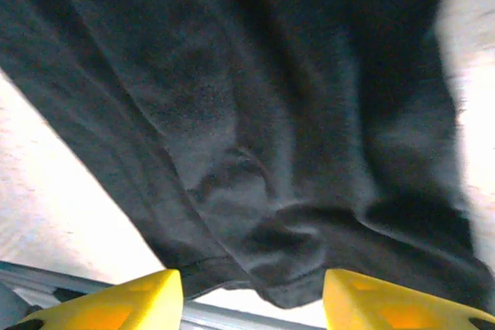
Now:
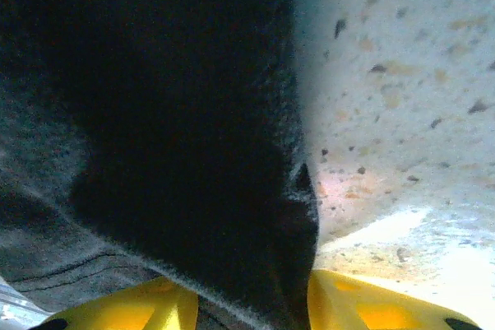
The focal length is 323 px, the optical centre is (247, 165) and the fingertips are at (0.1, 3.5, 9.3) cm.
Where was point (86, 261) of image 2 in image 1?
[313, 270]
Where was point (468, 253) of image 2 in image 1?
out of view
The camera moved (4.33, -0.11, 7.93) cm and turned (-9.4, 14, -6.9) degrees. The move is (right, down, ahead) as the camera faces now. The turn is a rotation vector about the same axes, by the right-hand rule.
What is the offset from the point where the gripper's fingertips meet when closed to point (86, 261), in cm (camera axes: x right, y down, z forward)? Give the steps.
In image 1: (313, 270)
Lens distortion: small
Without the rotation = (313, 270) rotated by (9.4, -14, 6.9) degrees = (223, 215)
Parallax in x = 223 − 86 = 137 px
Pixels from centre = 223 − 247 = -24 px
Depth = (focal length × move right − pixels from centre × move ahead) ÷ parallax = (323 × 4.33 − (-24) × 7.93) ÷ 137 = (1398.59 − (-190.32)) ÷ 137 = 1588.91 ÷ 137 = 11.6 cm
Right of the camera = (x − centre x) × depth ÷ focal length = (86 − 247) × 11.6 ÷ 323 = -5.8 cm
Down from the camera = (y − centre y) × depth ÷ focal length = (261 − 165) × 11.6 ÷ 323 = 3.4 cm
From the fingertips = (right, down, depth) − fingertips = (-5.8, 3.4, 11.6) − (0.1, 3.5, 9.3) = (-5.9, -0.1, 2.3) cm
Between the fingers? no
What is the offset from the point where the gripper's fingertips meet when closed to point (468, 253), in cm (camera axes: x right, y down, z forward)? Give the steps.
In image 1: out of view, so can't triangulate
Estimated depth ≈ 7.3 cm
Right of the camera = (x − centre x) × depth ÷ focal length = (468 − 247) × 7.3 ÷ 323 = 5.0 cm
Down from the camera = (y − centre y) × depth ÷ focal length = (253 − 165) × 7.3 ÷ 323 = 2.0 cm
From the fingertips = (right, down, depth) − fingertips = (5.0, 2.0, 7.3) − (0.1, 3.5, 9.3) = (4.9, -1.5, -2.0) cm
Between the fingers? no
